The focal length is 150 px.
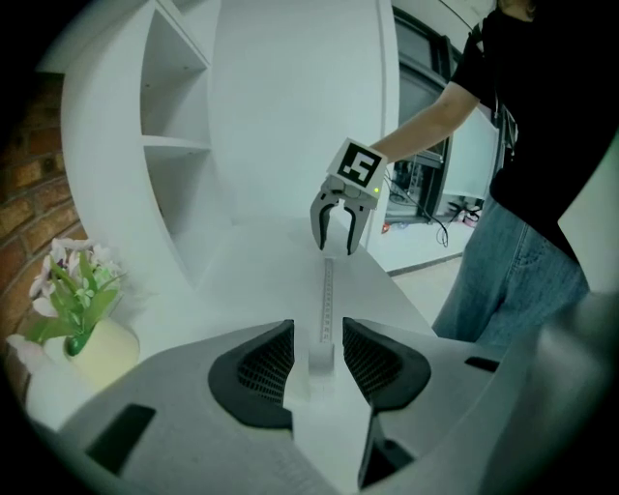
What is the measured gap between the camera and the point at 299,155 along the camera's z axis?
0.635 meters

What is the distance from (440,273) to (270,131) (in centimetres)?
189.1

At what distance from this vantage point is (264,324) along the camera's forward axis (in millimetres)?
181

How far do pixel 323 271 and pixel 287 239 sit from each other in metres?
0.151

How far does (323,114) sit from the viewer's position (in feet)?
1.803

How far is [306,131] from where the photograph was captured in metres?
0.579

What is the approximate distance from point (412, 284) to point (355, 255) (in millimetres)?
1232

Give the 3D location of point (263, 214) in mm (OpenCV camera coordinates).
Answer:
(-268, -183, 753)

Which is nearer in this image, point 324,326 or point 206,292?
point 324,326

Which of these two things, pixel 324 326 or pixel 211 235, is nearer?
pixel 324 326

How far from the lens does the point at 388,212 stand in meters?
1.273

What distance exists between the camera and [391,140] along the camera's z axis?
0.223 meters

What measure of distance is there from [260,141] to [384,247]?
1.183 meters

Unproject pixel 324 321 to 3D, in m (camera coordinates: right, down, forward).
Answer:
(0.015, 0.101, 0.187)

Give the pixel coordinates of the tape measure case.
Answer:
(320, 361)

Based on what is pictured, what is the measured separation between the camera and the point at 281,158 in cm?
62.5

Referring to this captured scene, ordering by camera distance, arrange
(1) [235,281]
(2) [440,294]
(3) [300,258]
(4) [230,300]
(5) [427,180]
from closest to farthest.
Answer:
(4) [230,300]
(1) [235,281]
(3) [300,258]
(2) [440,294]
(5) [427,180]

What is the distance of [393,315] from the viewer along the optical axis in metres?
0.186
